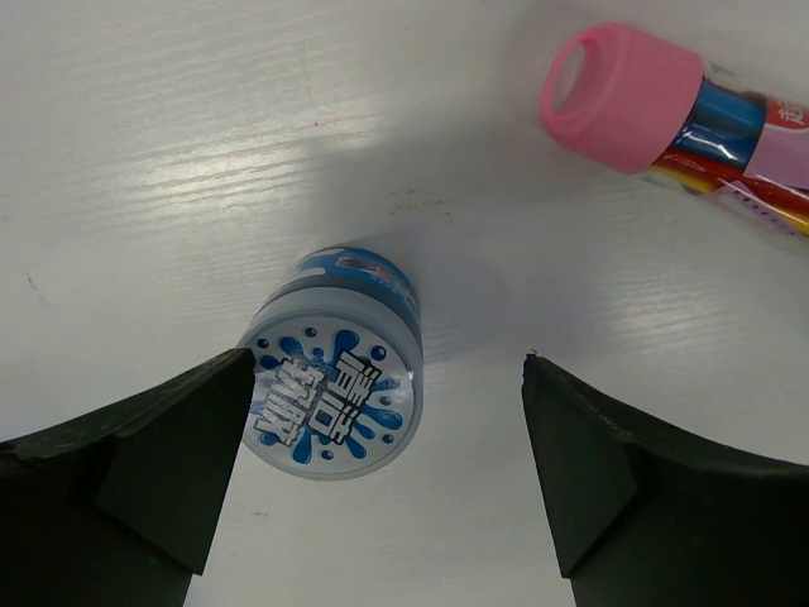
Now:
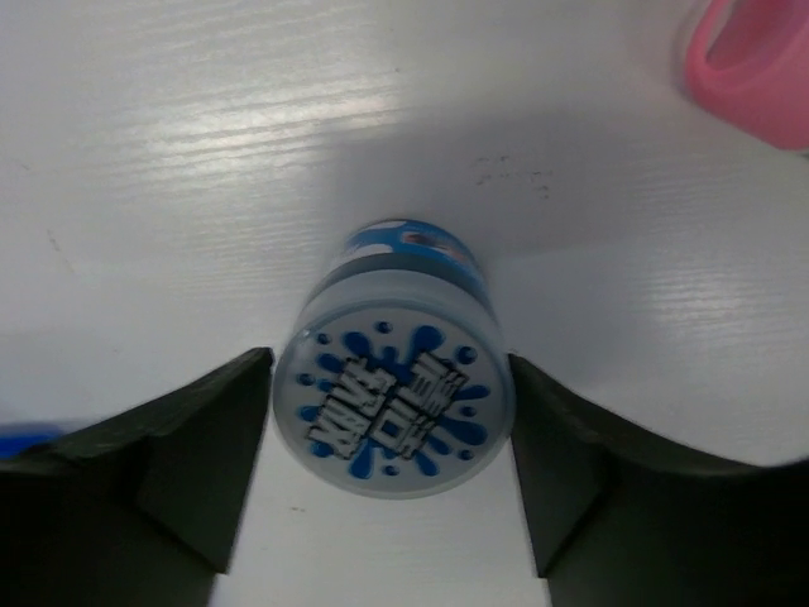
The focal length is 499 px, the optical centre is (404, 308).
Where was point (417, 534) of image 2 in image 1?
[372, 531]
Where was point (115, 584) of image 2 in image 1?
on the gripper
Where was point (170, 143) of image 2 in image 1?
[129, 193]
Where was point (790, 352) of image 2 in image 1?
[676, 343]
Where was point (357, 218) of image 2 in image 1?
[292, 247]
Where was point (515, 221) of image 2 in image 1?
[426, 244]
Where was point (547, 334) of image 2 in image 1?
[466, 339]
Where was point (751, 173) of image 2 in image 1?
[617, 193]
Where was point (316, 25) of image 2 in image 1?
[246, 92]
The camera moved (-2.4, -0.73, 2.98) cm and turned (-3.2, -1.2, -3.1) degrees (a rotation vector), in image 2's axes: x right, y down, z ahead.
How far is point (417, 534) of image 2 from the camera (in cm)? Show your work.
In image 1: (372, 531)
Lens distortion: small
Without the rotation = (372, 531) rotated by (3.2, 1.2, 3.1) degrees = (372, 496)
Parallax in x = 372 - 417 = -45 px
Pixels from centre = 372 - 404 = -32 px
Depth = (focal length * move right - pixels from centre * move ahead) / parallax = (499 * (-2.4) - (-32) * 2.98) / (-45) = (-1197.6 - (-95.36)) / (-45) = -1102.24 / (-45) = 24.5 cm
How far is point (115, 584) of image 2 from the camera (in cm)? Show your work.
In image 1: it moves with the camera, so can't triangulate
Estimated depth ≈ 7.5 cm
